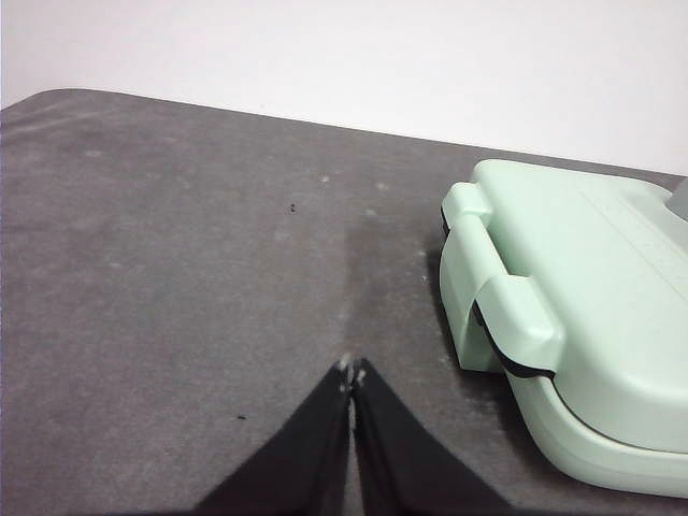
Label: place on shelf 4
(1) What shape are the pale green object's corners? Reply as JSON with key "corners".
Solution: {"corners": "rounded"}
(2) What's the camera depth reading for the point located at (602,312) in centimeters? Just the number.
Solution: 22.7
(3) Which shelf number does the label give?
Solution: Shelf 4
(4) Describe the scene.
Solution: A pale green, glossy object with a lid-like upper part sits at the right on a dark, mostly bare surface. A plain light background is visible behind it, and dark gripper tips reach in from the bottom edge.
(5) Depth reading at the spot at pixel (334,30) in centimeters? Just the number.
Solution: 63.2
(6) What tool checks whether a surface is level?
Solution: A spirit level
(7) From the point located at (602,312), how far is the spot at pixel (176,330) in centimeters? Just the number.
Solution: 23.4
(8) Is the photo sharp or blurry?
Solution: Mostly sharp, slightly grainy
